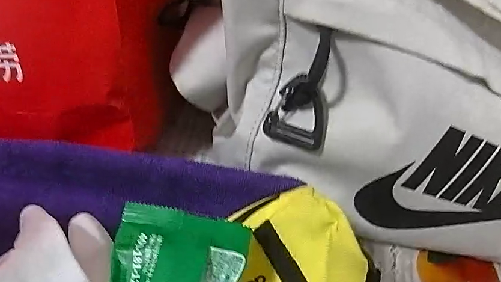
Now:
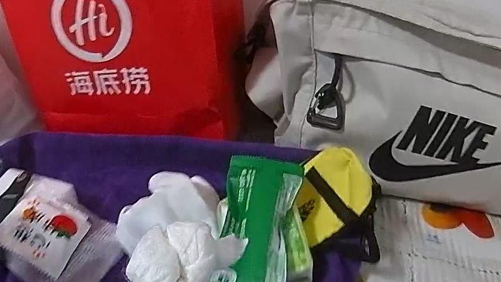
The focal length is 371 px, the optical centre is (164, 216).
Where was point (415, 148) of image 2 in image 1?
[430, 188]
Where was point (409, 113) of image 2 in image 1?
[431, 136]
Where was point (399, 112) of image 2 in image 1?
[415, 133]
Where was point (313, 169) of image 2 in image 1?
[268, 225]
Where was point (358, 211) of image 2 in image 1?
out of view
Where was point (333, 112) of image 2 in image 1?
[307, 120]
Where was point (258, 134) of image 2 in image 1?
[189, 136]
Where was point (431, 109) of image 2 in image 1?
[463, 134]
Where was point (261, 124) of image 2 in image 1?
[194, 119]
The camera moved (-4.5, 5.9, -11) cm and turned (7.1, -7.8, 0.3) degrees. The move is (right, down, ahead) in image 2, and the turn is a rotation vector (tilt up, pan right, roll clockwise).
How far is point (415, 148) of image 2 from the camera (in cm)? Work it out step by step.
Same point in image 1: (430, 188)
Lens distortion: too large to triangulate
Depth by eye ≈ 25.2 cm
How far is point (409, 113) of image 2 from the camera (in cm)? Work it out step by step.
Same point in image 1: (431, 136)
Lens distortion: too large to triangulate
Depth by eye ≈ 24.2 cm
